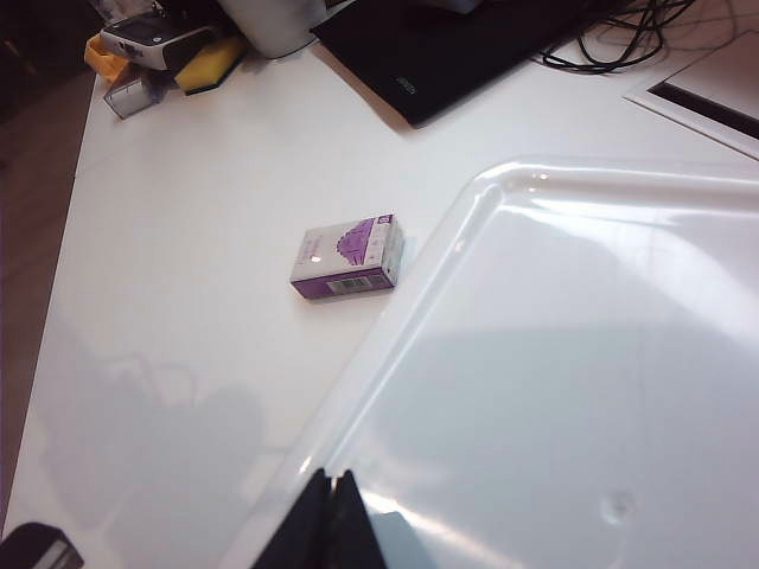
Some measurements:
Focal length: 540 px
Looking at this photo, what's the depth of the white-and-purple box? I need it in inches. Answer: 15.0 inches
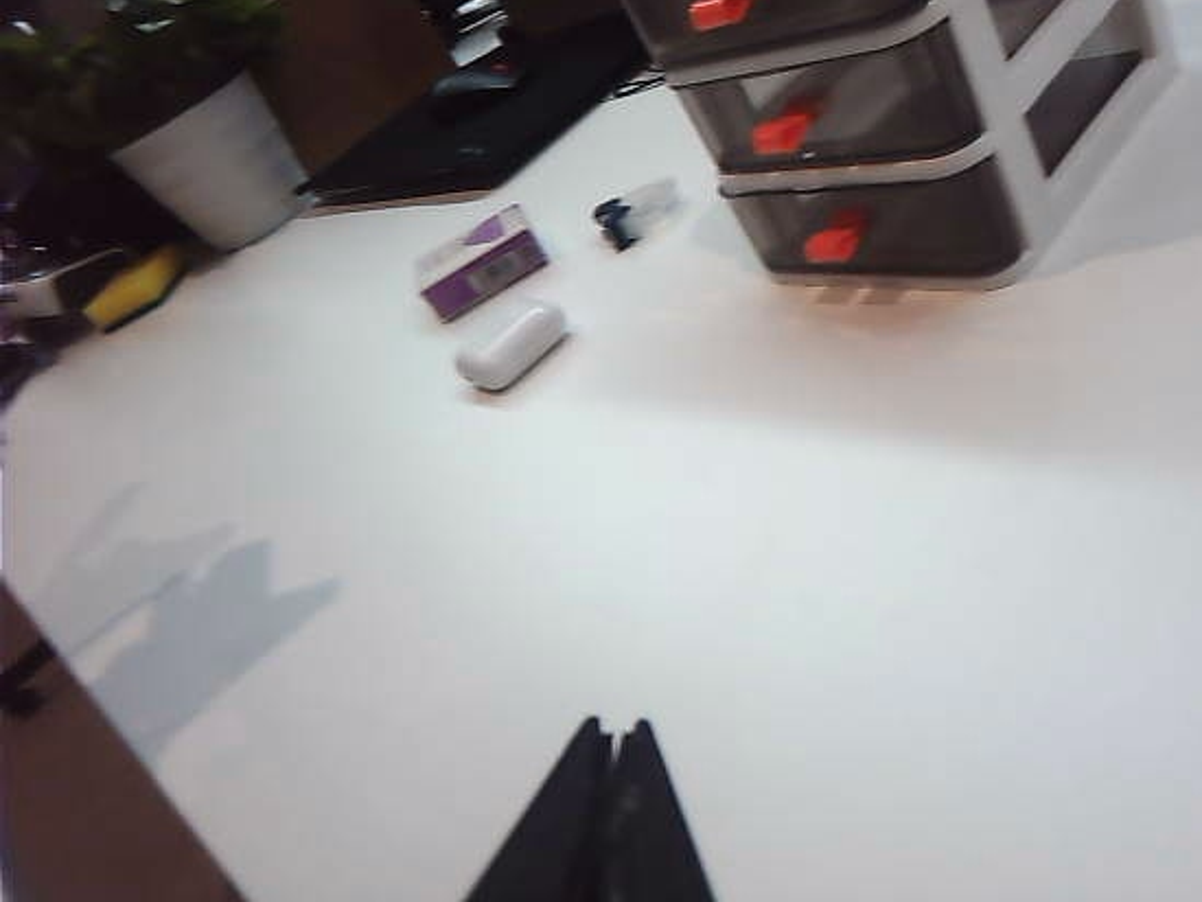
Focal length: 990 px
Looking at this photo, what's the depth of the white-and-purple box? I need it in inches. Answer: 22.5 inches
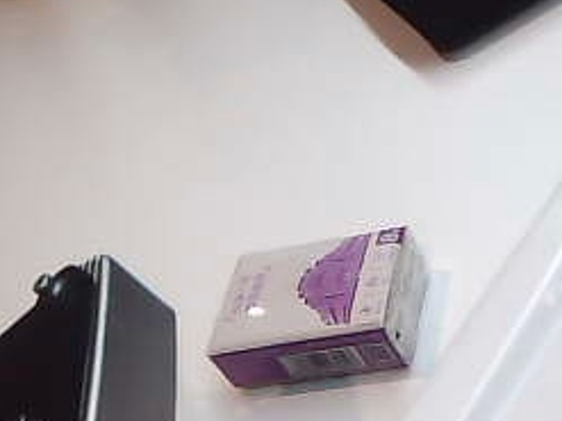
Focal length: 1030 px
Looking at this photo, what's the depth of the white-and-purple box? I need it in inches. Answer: 14.9 inches
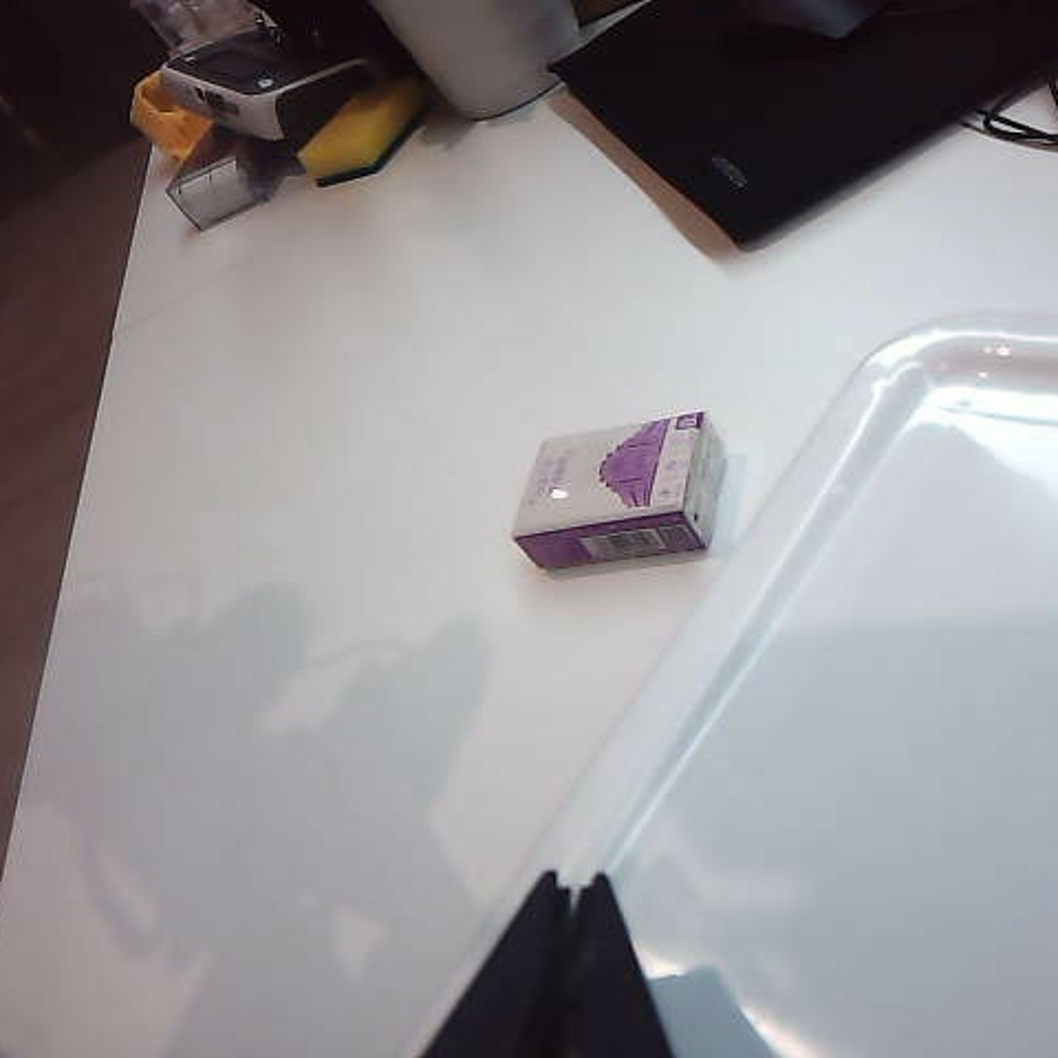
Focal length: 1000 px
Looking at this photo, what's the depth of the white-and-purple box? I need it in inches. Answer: 15.0 inches
